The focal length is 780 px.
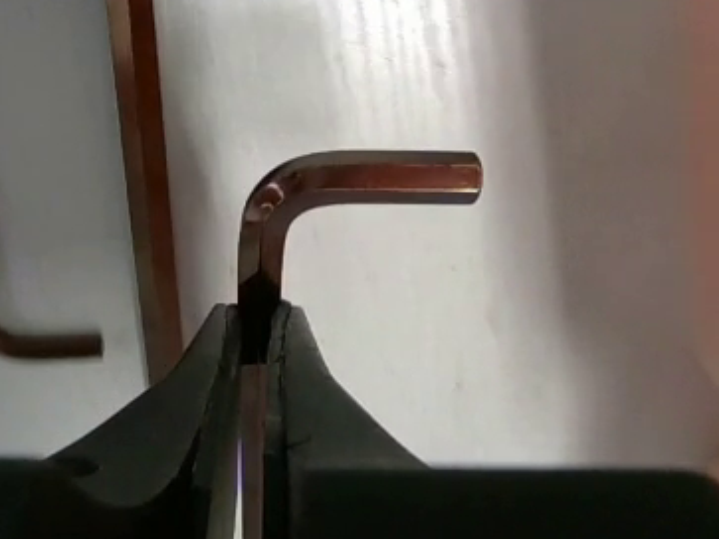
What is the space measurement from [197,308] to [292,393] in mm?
115

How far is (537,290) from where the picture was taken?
22.4cm

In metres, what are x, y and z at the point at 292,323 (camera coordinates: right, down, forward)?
(-0.012, 0.009, 0.131)

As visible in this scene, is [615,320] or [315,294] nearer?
[315,294]

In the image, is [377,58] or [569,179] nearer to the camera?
[377,58]

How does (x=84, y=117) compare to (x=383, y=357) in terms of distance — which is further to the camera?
(x=383, y=357)

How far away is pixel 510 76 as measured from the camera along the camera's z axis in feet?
0.622

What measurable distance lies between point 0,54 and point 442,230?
0.384ft

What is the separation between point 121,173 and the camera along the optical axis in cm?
18.5

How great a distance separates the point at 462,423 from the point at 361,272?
0.216ft

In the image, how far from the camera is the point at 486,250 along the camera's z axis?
8.44 inches

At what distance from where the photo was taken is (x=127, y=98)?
174 millimetres

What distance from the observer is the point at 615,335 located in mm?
237

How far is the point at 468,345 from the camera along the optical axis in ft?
0.756

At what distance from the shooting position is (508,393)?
24.3 cm

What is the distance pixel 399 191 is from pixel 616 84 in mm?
94

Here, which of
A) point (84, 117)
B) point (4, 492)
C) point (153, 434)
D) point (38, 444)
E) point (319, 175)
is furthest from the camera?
point (38, 444)

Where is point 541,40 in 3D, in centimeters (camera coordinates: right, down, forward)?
(4.3, -5.5, 18.6)

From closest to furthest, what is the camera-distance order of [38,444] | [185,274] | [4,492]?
1. [4,492]
2. [185,274]
3. [38,444]

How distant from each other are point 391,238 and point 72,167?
0.274ft

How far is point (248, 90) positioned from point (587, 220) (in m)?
0.098

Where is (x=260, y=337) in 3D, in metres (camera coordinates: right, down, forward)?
(-0.018, 0.012, 0.137)

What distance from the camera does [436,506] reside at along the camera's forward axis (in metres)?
0.034
